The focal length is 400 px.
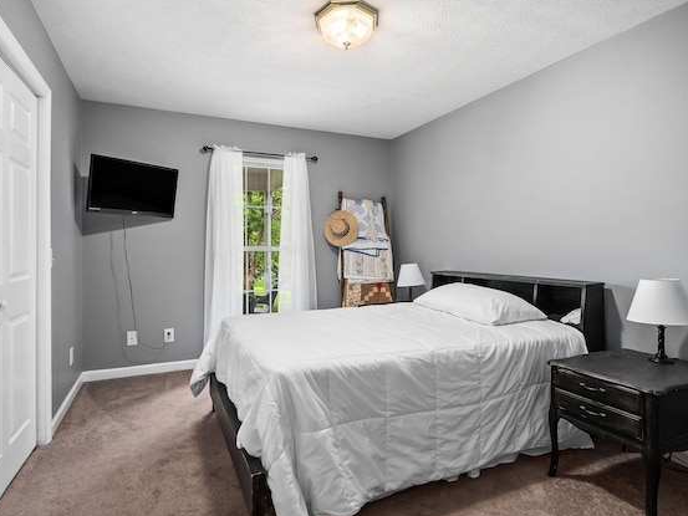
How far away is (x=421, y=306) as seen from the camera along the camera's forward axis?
11.0 ft

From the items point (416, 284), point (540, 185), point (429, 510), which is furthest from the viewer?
point (416, 284)

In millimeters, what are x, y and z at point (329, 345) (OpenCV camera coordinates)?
(-78, 448, 2057)

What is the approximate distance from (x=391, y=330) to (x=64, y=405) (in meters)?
2.41

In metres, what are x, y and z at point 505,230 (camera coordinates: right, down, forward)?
(1.34, -0.23, 3.36)

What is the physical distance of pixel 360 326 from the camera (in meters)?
2.56

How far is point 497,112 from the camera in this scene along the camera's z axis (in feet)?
11.2

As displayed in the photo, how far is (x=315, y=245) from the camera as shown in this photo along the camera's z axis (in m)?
4.47

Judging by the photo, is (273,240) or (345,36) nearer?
(345,36)

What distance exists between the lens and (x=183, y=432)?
2.59 meters

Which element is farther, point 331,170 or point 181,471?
point 331,170

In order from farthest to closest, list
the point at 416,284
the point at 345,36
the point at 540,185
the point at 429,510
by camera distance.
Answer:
the point at 416,284 → the point at 540,185 → the point at 345,36 → the point at 429,510

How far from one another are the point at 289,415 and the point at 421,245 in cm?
305

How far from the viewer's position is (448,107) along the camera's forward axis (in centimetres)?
382

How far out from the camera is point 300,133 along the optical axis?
14.4ft

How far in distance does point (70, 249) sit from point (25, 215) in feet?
3.17

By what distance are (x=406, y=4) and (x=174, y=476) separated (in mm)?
2828

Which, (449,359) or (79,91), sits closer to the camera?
(449,359)

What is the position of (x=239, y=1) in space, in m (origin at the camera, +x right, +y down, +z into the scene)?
(-0.57, -1.39, 2.14)

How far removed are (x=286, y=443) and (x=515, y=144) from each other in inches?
112

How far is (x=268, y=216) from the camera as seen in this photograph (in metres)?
4.31

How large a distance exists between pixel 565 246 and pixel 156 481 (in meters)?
2.95

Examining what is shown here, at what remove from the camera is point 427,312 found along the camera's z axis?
3079 mm
